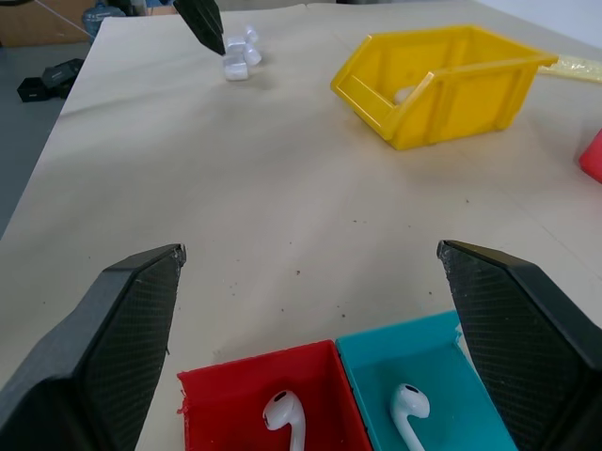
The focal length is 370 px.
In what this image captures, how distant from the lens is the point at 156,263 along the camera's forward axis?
85 mm

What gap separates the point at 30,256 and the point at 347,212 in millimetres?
234

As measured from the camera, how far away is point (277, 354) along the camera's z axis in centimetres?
16.8

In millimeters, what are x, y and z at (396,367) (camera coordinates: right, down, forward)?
(52, 74, 193)

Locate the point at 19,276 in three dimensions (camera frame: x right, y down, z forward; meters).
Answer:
(-0.185, 0.034, 0.247)

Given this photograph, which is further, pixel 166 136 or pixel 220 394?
pixel 166 136

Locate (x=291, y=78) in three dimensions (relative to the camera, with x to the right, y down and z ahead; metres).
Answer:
(-0.006, -0.197, 0.498)

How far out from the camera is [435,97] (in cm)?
32.9

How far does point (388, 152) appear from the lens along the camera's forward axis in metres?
0.361

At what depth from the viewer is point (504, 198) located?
0.319m

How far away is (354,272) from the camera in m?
0.252

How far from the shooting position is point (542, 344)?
0.210 feet

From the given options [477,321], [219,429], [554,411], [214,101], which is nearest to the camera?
[554,411]

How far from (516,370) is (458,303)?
26 millimetres

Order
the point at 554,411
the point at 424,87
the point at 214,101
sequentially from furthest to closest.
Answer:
the point at 214,101, the point at 424,87, the point at 554,411

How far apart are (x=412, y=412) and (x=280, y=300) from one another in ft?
0.326

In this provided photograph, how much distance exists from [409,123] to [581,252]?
0.170m

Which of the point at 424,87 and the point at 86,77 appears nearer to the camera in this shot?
the point at 424,87

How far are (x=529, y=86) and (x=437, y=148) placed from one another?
0.352 ft

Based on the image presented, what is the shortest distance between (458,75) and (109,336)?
34.1cm

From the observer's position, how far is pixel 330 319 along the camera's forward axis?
0.736 ft

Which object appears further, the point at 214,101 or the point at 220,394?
the point at 214,101

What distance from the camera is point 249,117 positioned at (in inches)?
16.21
